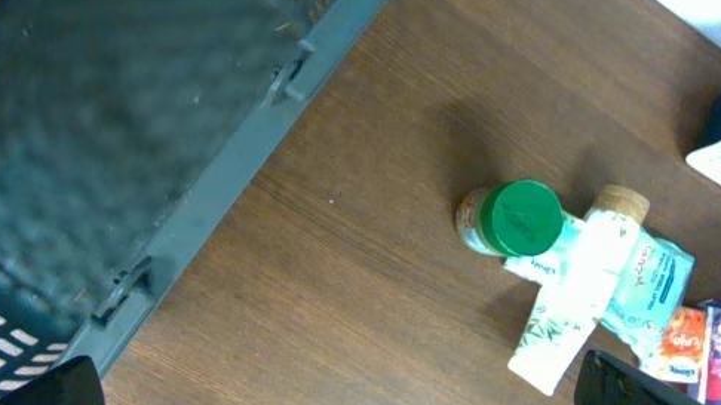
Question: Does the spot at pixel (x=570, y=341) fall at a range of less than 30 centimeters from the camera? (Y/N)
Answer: N

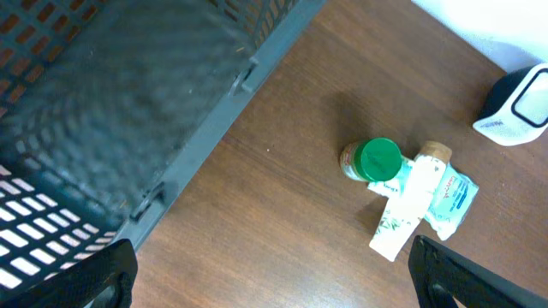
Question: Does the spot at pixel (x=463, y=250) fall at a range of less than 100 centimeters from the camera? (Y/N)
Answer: Y

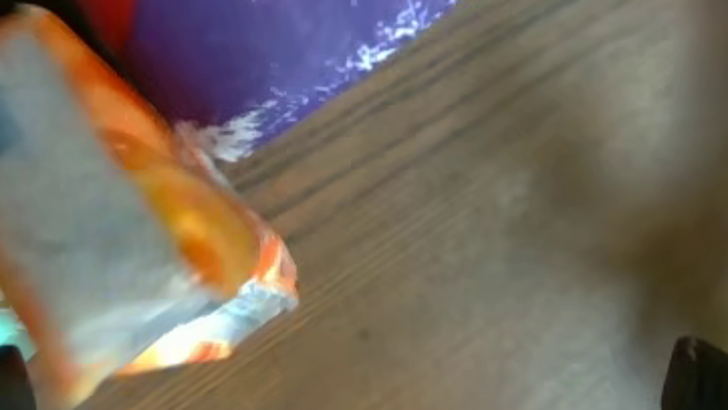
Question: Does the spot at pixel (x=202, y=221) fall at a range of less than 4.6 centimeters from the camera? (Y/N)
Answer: N

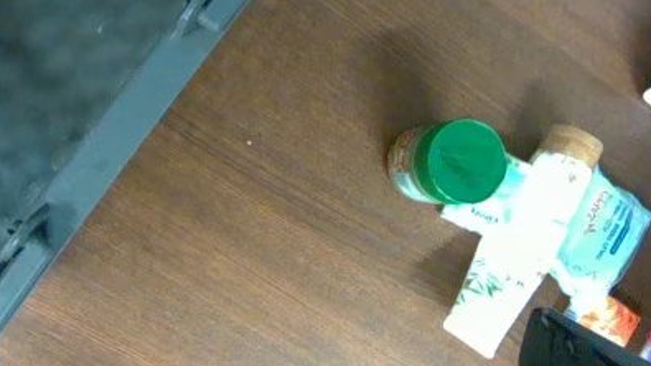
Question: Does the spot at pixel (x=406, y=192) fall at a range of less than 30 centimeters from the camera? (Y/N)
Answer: N

